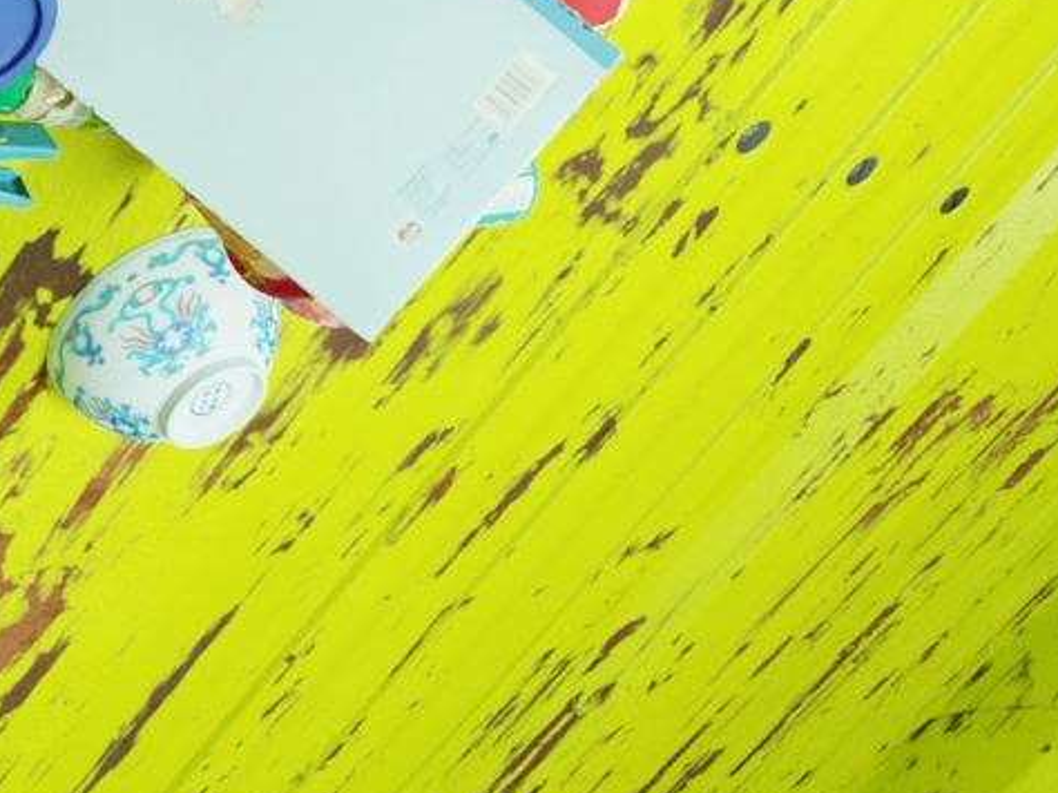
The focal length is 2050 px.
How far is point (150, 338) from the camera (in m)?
1.143
